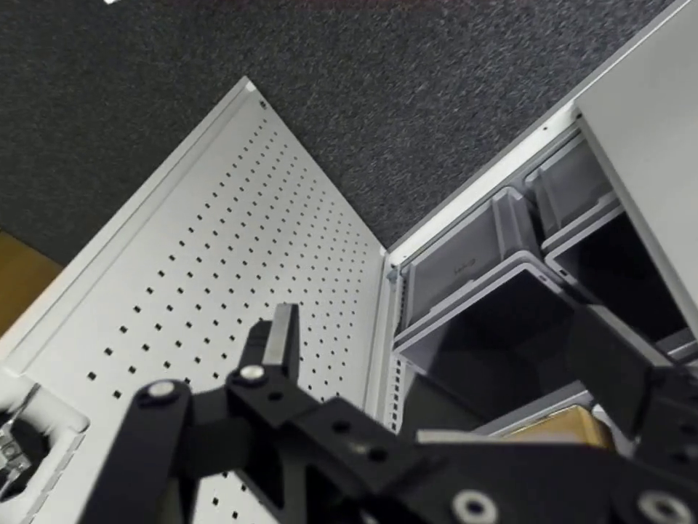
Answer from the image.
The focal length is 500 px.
How far is pixel 179,193 from me, looking through this camera? Round it. Write numbers in words. -> Thirty-three inches.
Does the perforated door at pixel 217,283 or the latch at pixel 6,447 sit farther from the camera? -> The perforated door.
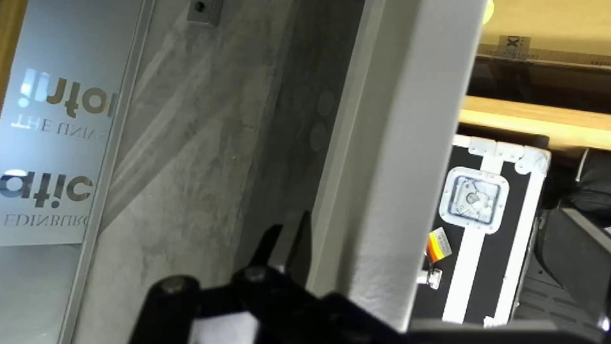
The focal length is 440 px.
How far is the cardboard box at pixel 570,9 from me, looking through this camera? Round it. Write numbers in words. -> Twenty-six inches.
Does pixel 287,16 or pixel 132,107 sit farther from the camera? -> Pixel 132,107.
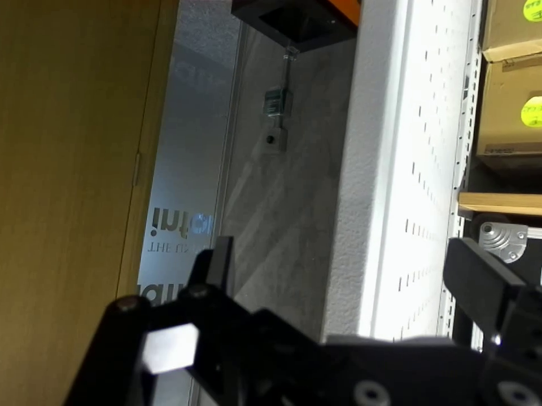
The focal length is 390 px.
How far is pixel 181,226 from me, looking through this camera? Round it. Write numbers in words. -> Fifty-seven inches.
Does pixel 167,217 or the brown wooden wall at pixel 30,169 sit farther from the camera? -> Pixel 167,217.
